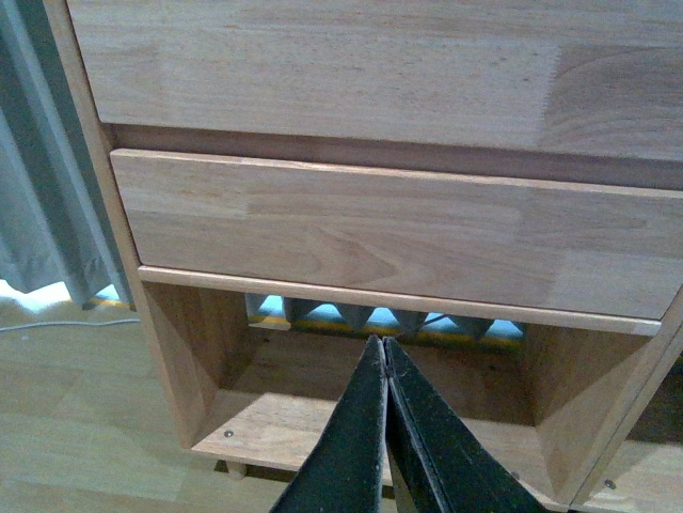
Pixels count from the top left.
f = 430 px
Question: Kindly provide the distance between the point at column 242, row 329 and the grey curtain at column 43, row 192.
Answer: About 53.1 cm apart.

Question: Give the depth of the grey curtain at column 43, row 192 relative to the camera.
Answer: It's roughly 91.5 cm from the lens.

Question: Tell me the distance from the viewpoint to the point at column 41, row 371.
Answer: Roughly 94.3 cm.

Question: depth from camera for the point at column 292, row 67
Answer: About 33.4 cm from the camera.

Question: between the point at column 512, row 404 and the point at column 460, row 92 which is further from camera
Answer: That's the point at column 512, row 404.

